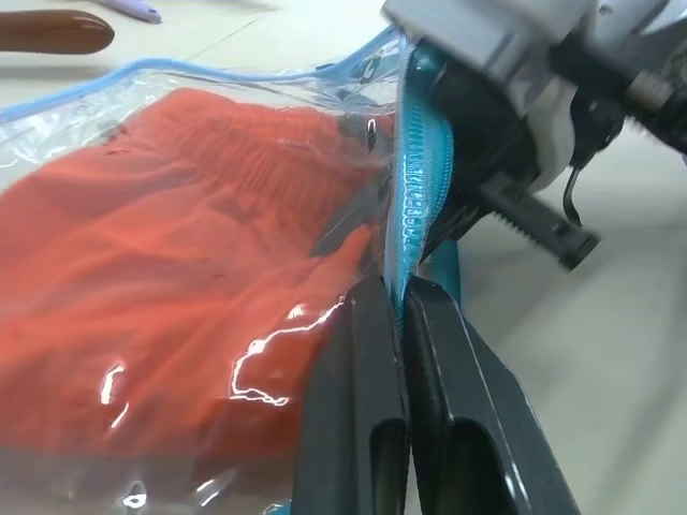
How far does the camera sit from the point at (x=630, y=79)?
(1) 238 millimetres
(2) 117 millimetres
2
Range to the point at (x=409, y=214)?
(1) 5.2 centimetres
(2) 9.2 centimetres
2
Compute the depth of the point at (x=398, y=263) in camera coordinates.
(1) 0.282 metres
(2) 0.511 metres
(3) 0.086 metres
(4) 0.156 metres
3
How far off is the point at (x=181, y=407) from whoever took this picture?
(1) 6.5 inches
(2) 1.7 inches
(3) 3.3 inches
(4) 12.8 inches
3
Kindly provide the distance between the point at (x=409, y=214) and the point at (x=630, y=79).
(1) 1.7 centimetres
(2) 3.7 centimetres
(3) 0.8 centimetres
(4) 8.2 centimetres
4
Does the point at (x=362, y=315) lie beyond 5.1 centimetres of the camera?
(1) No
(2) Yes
2
